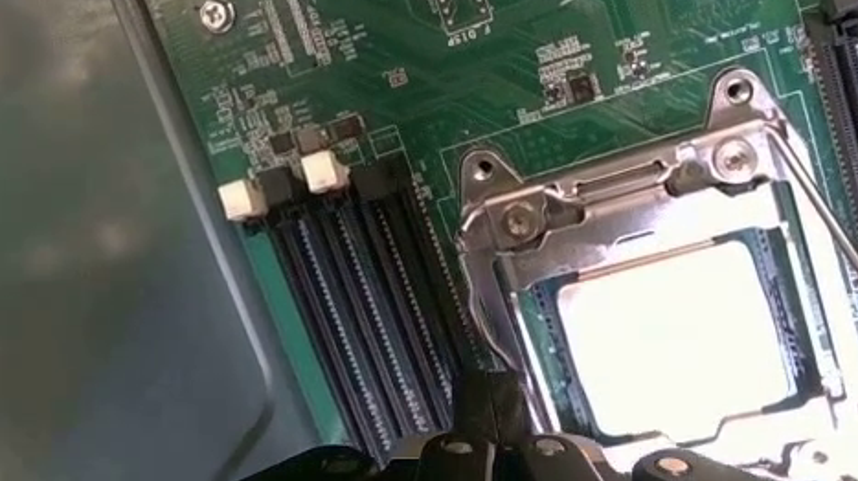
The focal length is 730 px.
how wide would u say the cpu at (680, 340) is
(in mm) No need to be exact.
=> 44 millimetres
